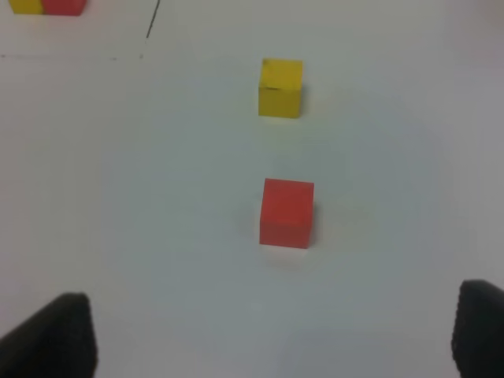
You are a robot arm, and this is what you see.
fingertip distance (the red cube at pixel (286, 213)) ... 25.2 centimetres
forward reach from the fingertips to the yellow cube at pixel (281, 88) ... 35.3 centimetres
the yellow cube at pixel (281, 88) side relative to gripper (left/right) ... right
